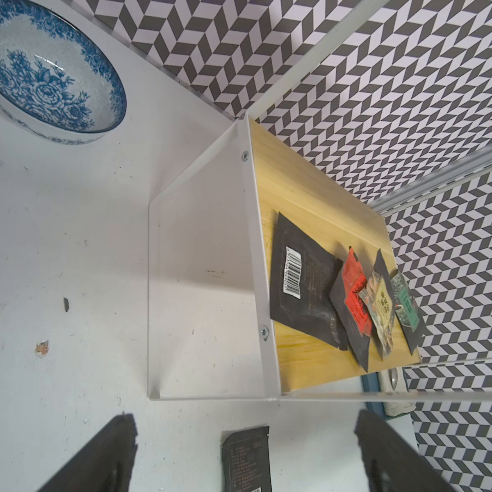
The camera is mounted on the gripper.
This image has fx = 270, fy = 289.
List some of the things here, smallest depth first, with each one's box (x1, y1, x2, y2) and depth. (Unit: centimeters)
black packet: [270, 213, 348, 351], 20.8 cm
red tea packet: [329, 248, 373, 370], 24.1 cm
black packet: [221, 426, 272, 492], 33.0 cm
green tea packet: [390, 272, 426, 353], 35.5 cm

